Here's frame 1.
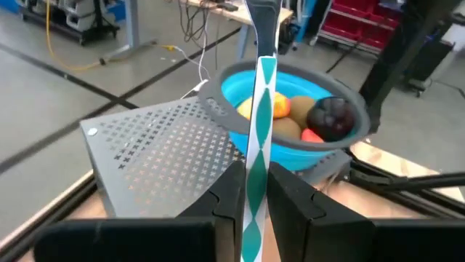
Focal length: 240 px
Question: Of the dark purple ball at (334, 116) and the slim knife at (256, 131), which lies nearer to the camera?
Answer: The slim knife

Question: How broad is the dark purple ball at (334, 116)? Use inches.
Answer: About 2.0 inches

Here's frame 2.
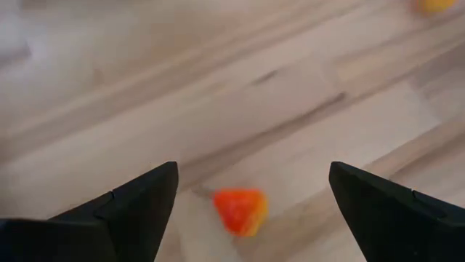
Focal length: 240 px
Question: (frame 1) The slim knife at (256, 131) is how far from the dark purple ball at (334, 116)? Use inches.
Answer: About 8.2 inches

